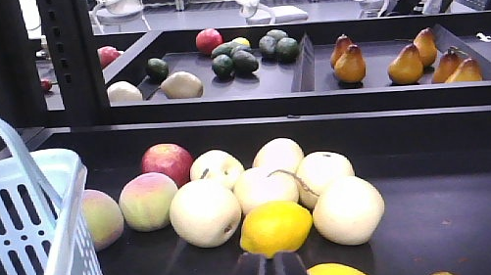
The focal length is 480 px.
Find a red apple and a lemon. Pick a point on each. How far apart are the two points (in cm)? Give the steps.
Red apple: at (210, 38), depth ≈ 146.2 cm
Lemon: at (277, 226), depth ≈ 54.3 cm
Offset across the image ≈ 49.1 cm
Depth offset = 146.2 − 54.3 = 91.9 cm
Total distance = √(offset across the image² + depth offset²) = √(49.1² + 91.9²) = 104.2 cm
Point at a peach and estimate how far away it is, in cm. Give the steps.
Location: (146, 195)
Edge pixels: (139, 230), (154, 172)
Apparent span = √((154 − 139)² + (230 − 172)²) = 60 px
Physical span ≈ 7.9 cm
Distance = focal length × physical span / apparent span = 480 × 7.9 / 60 = 63.2 cm
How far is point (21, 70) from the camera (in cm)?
84.2
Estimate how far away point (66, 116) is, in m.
0.914
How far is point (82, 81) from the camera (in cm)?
80.6
